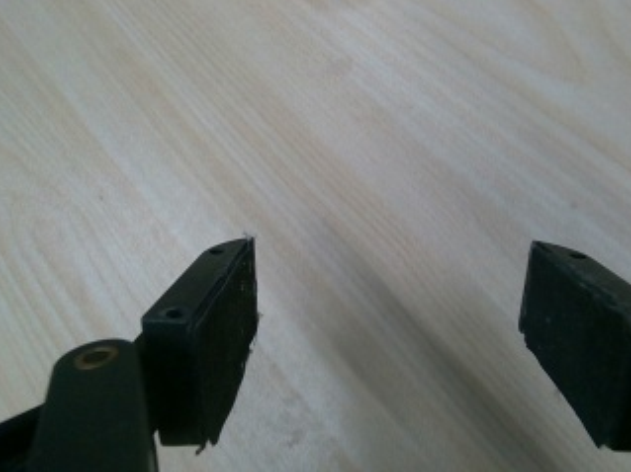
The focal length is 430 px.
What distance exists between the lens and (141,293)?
0.479 ft

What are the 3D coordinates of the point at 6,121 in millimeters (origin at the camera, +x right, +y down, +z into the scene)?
(-116, -43, 170)

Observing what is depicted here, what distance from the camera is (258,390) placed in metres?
0.13

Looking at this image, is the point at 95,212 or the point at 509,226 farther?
the point at 95,212

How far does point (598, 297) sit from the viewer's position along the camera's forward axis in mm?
69

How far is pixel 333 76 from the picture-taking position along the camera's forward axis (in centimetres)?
14.7

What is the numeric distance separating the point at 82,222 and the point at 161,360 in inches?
4.26

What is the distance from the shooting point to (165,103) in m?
0.16

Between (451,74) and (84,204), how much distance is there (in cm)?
13.4

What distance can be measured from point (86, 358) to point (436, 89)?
0.12 metres

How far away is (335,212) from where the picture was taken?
0.454 ft

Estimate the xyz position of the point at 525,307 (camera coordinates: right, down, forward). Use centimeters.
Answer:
(4.8, 1.6, 9.4)

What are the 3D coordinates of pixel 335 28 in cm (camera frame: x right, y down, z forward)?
(0.7, -7.3, 15.0)

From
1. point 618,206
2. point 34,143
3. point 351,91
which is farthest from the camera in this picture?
point 34,143

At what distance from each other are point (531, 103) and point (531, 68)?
0.01m

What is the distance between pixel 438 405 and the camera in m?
0.12

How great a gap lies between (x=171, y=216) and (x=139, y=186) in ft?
0.06

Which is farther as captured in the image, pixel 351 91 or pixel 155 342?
pixel 351 91

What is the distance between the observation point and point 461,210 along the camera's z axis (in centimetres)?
13.1

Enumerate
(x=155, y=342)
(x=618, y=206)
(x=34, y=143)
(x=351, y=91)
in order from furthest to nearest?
(x=34, y=143), (x=351, y=91), (x=618, y=206), (x=155, y=342)

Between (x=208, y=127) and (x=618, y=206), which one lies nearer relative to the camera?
(x=618, y=206)

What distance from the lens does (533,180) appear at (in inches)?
5.03

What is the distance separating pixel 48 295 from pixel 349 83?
0.411ft
